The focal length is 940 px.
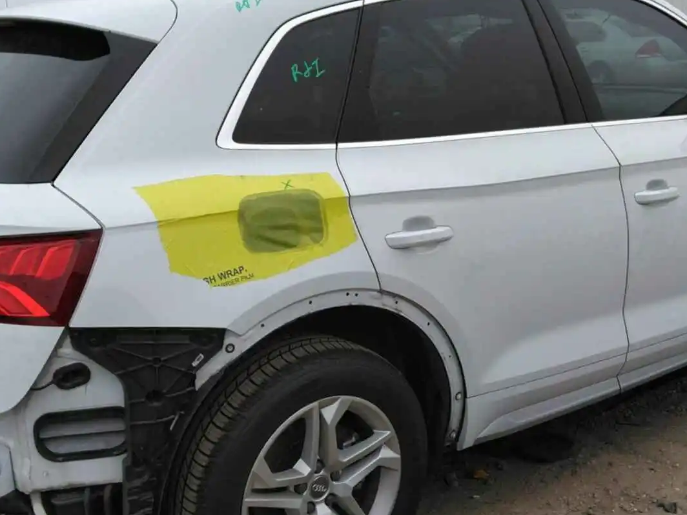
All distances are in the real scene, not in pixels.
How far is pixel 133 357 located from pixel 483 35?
161 centimetres

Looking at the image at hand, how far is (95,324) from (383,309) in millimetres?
846

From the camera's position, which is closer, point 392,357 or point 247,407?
point 247,407

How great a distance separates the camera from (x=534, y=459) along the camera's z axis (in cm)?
370

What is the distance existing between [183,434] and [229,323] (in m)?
0.31

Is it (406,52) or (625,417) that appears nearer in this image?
(406,52)

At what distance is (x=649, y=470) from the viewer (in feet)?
11.8

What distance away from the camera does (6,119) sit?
249cm

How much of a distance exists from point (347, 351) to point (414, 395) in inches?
11.8

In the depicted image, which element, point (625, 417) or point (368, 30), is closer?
point (368, 30)

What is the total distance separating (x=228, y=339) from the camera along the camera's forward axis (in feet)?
7.82

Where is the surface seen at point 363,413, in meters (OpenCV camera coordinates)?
(0.06, 0.45, 2.67)

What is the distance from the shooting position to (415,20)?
294cm

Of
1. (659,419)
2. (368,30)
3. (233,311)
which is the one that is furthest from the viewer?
(659,419)

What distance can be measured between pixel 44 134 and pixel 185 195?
39 centimetres

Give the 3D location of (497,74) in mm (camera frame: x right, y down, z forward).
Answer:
(499, -593, 3073)

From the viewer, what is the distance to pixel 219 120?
2.48 m

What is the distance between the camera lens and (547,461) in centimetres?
368

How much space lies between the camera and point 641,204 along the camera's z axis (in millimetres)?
3296

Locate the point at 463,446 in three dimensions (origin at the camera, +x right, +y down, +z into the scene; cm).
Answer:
(39, 62, 305)

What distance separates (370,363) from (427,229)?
426 mm

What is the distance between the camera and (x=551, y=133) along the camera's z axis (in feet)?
10.2

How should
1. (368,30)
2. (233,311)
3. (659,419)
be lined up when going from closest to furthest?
1. (233,311)
2. (368,30)
3. (659,419)
